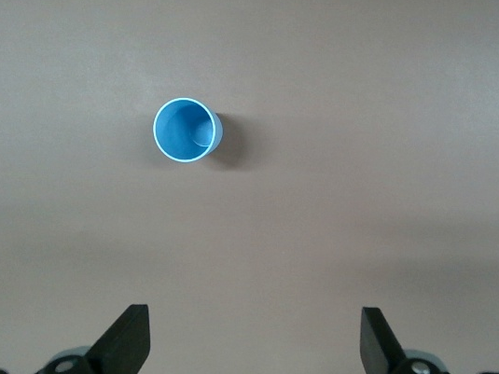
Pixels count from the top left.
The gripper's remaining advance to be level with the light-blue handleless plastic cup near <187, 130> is 39.0 cm.
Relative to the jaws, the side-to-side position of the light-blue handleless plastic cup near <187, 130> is 12.6 cm left.
